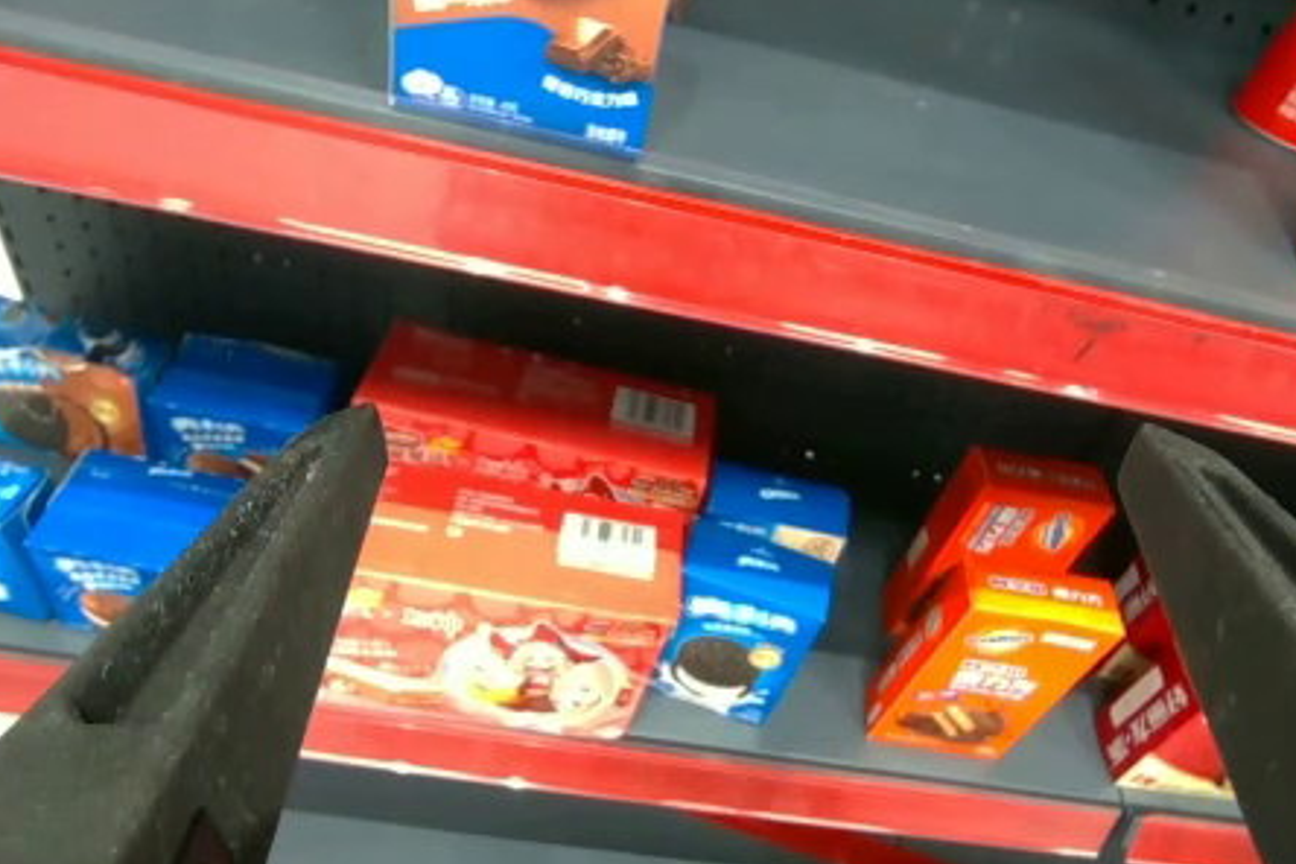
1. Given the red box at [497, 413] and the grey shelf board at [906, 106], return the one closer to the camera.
grey shelf board
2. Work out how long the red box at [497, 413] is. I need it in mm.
232
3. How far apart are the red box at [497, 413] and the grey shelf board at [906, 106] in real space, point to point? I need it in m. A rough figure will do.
0.33
